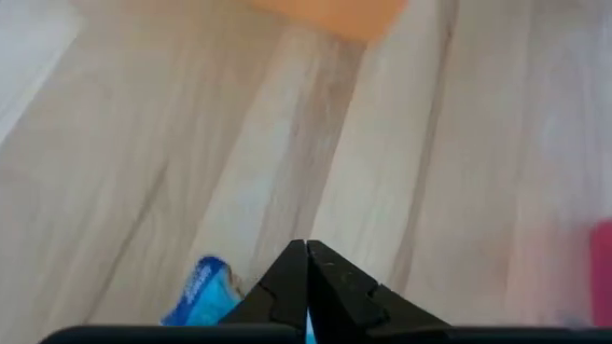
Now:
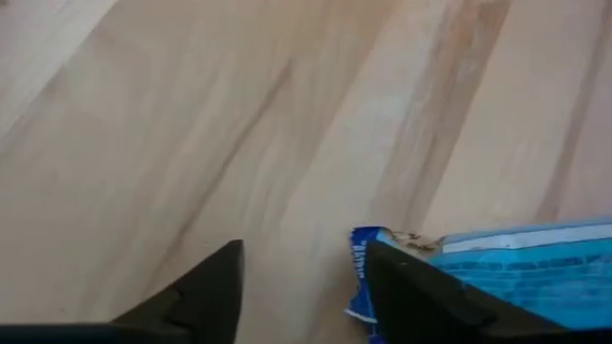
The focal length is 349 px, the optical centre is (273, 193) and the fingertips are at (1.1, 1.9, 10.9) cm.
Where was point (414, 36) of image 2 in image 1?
[274, 122]
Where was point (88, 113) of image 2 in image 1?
out of view
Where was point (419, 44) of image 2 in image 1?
[279, 129]
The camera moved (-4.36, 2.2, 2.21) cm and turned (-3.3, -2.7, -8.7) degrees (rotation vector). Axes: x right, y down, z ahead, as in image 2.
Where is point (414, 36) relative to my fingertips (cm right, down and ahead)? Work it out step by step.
In image 1: (274, 122)
Lens distortion: small
With the camera's turn undone = (274, 122) rotated by (3.3, 2.7, 8.7) degrees = (303, 103)
Disparity in x = 303 - 414 = -111 px
Pixels from centre = 303 - 273 = 30 px
Depth = (focal length × move right - pixels from centre × move ahead) / disparity = (349 × (-4.36) - 30 × 2.21) / (-111) = (-1521.64 - 66.3) / (-111) = -1587.94 / (-111) = 14.3 cm
Right of the camera = (x - centre x) × depth / focal length = (414 - 273) × 14.3 / 349 = 5.8 cm
Down from the camera = (y - centre y) × depth / focal length = (36 - 193) × 14.3 / 349 = -6.4 cm
Offset = (right, down, depth) - fingertips = (5.8, -6.4, 14.3) - (1.1, 1.9, 10.9) = (4.7, -8.3, 3.4) cm
Between the fingers? no
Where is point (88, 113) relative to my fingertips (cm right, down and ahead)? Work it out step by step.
In image 1: out of view, so can't triangulate
Estimated depth ≈ 11.5 cm
Right of the camera = (x - centre x) × depth / focal length = (88 - 273) × 11.5 / 349 = -6.1 cm
Down from the camera = (y - centre y) × depth / focal length = (113 - 193) × 11.5 / 349 = -2.6 cm
Offset = (right, down, depth) - fingertips = (-6.1, -2.6, 11.5) - (1.1, 1.9, 10.9) = (-7.2, -4.5, 0.6) cm
Between the fingers? no
